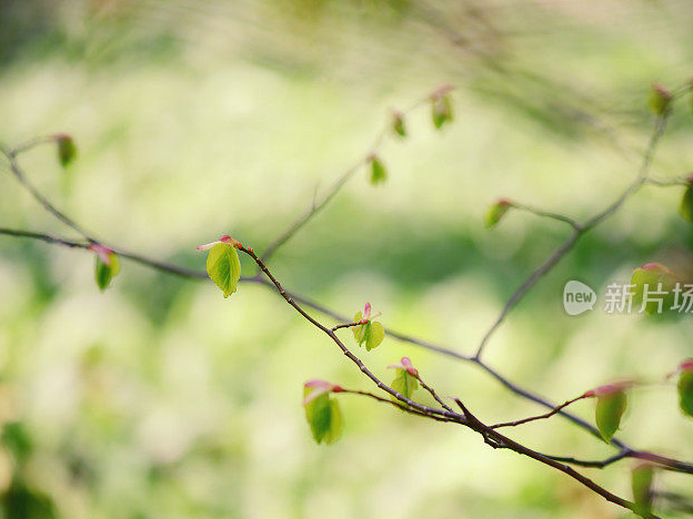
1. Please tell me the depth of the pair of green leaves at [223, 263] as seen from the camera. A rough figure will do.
Approximately 30 centimeters
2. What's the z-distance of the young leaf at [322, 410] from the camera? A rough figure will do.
Approximately 29 centimeters
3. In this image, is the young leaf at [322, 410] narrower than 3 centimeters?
Yes
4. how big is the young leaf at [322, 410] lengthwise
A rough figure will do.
Approximately 3 centimeters
